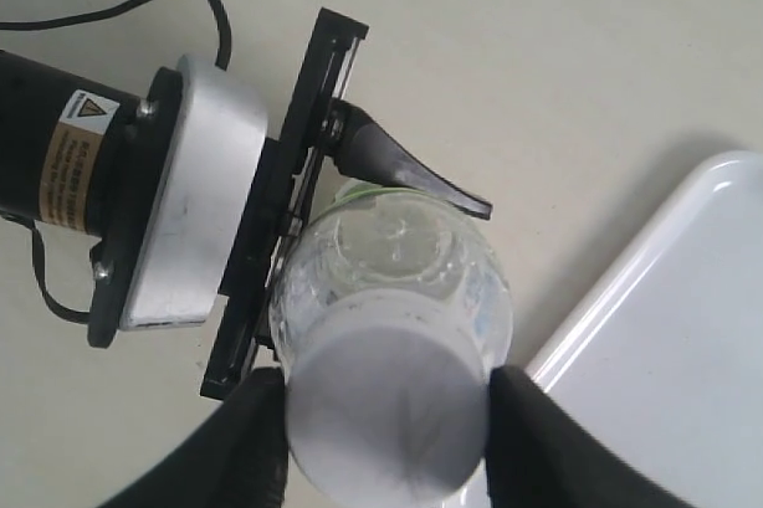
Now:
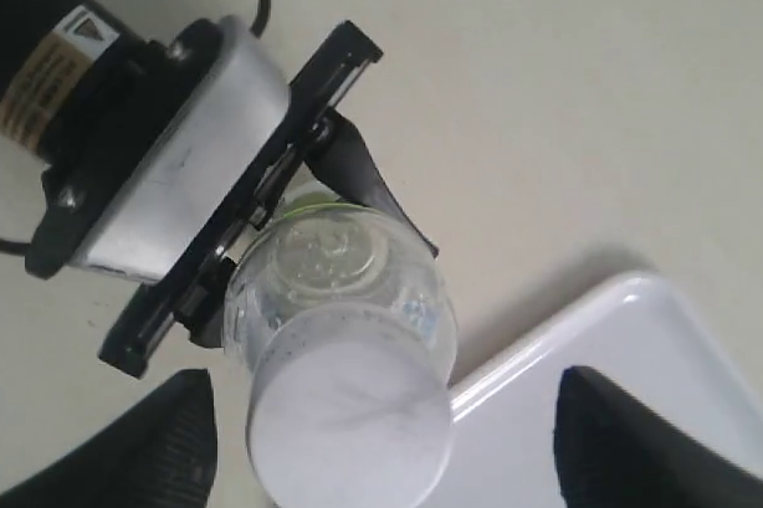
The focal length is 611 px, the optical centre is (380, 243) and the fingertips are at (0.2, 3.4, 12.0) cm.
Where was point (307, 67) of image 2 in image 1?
[304, 66]
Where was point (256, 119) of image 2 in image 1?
[239, 147]
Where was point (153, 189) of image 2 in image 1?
[168, 241]
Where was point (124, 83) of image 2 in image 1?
[126, 149]
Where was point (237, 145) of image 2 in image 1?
[230, 176]
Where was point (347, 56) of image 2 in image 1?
[333, 43]
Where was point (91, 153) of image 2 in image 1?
[111, 222]
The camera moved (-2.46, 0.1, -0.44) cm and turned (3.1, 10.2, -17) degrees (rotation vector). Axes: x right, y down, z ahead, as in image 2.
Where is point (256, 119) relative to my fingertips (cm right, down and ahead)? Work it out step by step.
In image 1: (239, 147)
Lens distortion: small
Corrected for the turn = (239, 147) rotated by (-3.1, -10.2, 17) degrees = (154, 121)
Shift in x = 154 - 256 = -102 px
Pixels from centre = 154 - 380 = -226 px
Depth = (focal length * move right - pixels from centre * move ahead) / shift = (611 * (-2.46) - (-226) * (-0.44)) / (-102) = (-1503.06 - 99.44) / (-102) = -1602.5 / (-102) = 15.7 cm
Right of the camera = (x - centre x) * depth / focal length = (256 - 380) * 15.7 / 611 = -3.2 cm
Down from the camera = (y - centre y) * depth / focal length = (119 - 243) * 15.7 / 611 = -3.2 cm
Offset = (right, down, depth) - fingertips = (-3.2, -3.2, 15.7) - (0.2, 3.4, 12.0) = (-3.4, -6.6, 3.7) cm
Between the fingers? no
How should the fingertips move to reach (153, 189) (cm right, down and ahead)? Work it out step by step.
In image 1: (168, 241)
Lens distortion: small
Corrected for the turn = (168, 241) rotated by (-3.1, -10.2, 17) degrees = (45, 191)
Shift in x = 45 - 153 = -108 px
Pixels from centre = 45 - 380 = -335 px
Depth = (focal length * move right - pixels from centre * move ahead) / shift = (611 * (-2.46) - (-335) * (-0.44)) / (-108) = (-1503.06 - 147.4) / (-108) = -1650.46 / (-108) = 15.3 cm
Right of the camera = (x - centre x) * depth / focal length = (153 - 380) * 15.3 / 611 = -5.7 cm
Down from the camera = (y - centre y) * depth / focal length = (189 - 243) * 15.3 / 611 = -1.4 cm
Offset = (right, down, depth) - fingertips = (-5.7, -1.4, 15.3) - (0.2, 3.4, 12.0) = (-5.9, -4.8, 3.3) cm
Between the fingers? no
